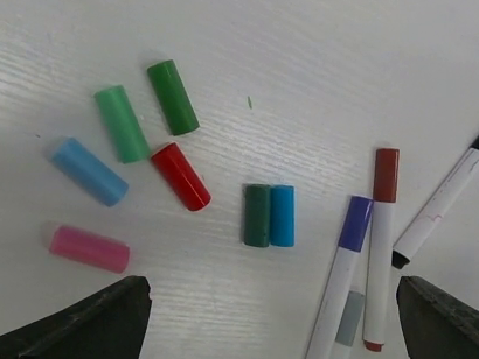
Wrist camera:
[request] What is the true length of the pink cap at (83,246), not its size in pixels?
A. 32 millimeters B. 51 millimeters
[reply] A. 32 millimeters
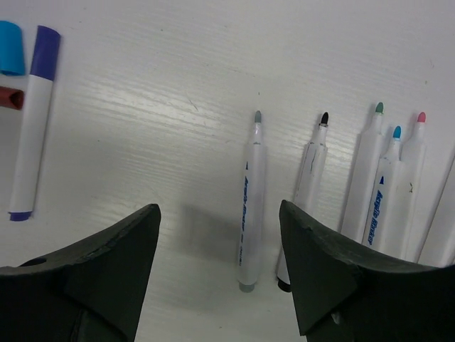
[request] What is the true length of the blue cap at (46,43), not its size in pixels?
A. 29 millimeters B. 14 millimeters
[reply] A. 29 millimeters
